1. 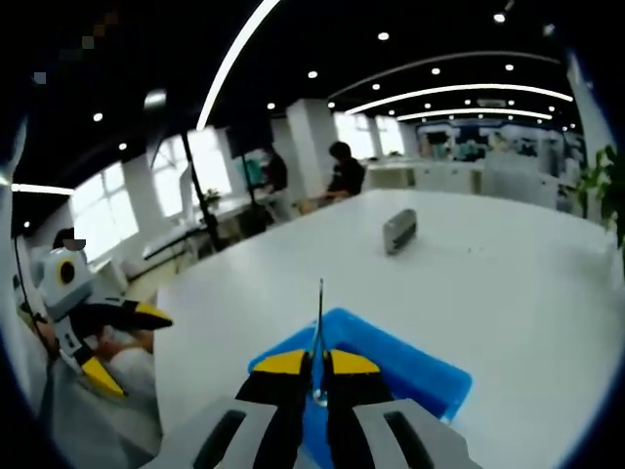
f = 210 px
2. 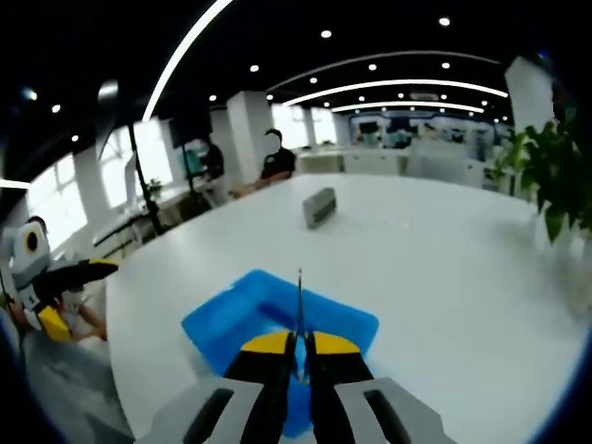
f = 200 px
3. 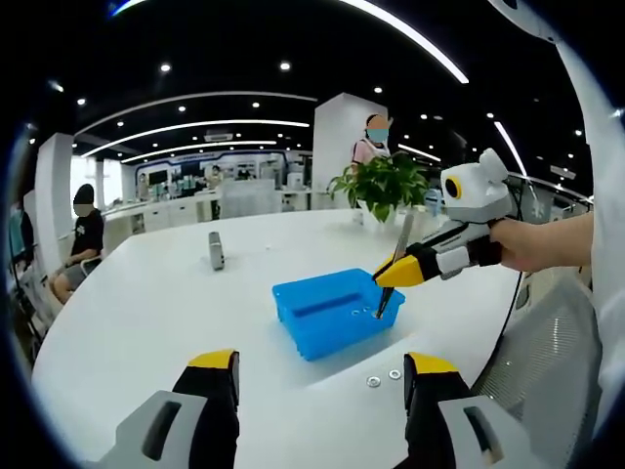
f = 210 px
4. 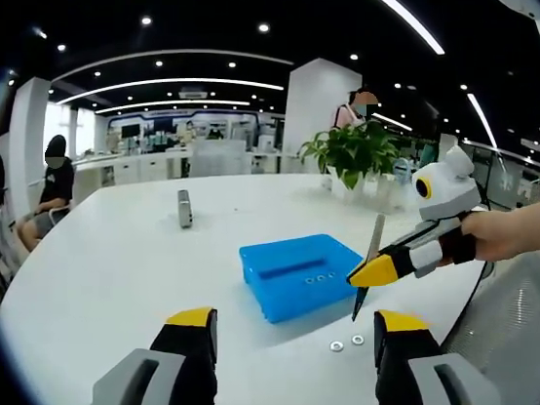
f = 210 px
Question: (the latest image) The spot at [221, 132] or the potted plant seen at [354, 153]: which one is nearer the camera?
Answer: the potted plant seen at [354, 153]

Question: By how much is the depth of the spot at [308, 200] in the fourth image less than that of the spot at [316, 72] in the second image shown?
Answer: 2.21 meters

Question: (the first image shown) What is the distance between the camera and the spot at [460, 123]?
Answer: 3.32 meters

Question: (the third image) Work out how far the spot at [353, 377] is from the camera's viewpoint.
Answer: 0.21 meters

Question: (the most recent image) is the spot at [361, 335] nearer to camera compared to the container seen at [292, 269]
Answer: yes

